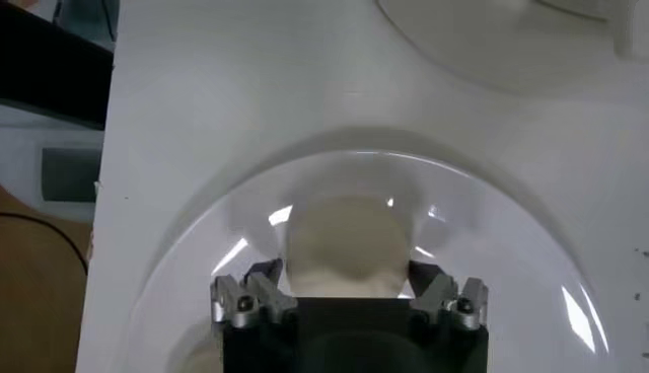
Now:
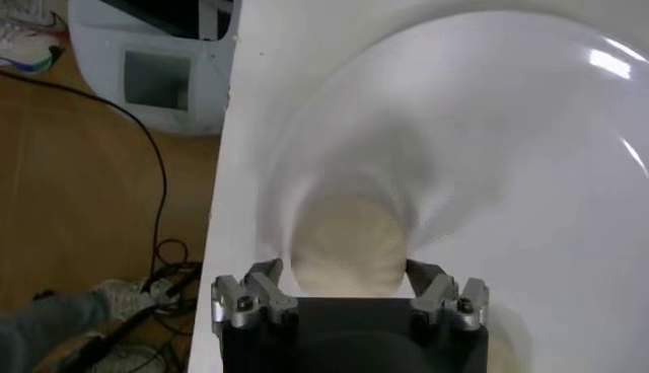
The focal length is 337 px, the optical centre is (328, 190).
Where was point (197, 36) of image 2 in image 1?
hidden
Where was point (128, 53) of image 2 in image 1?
[45, 150]
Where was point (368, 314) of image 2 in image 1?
on the gripper
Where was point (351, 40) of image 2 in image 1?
[216, 178]
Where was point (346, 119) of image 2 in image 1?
[209, 266]
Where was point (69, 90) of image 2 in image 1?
out of view
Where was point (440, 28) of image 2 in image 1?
[291, 172]
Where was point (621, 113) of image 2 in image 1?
[473, 233]
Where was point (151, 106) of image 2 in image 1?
[73, 202]
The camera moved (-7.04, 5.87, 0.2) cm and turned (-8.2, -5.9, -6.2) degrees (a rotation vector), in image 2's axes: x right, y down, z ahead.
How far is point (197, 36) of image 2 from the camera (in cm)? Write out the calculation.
Match in image 1: hidden, so can't triangulate
Estimated depth ≈ 77.3 cm
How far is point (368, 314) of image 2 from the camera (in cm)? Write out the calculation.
Match in image 1: it moves with the camera, so can't triangulate
Estimated depth ≈ 15.2 cm
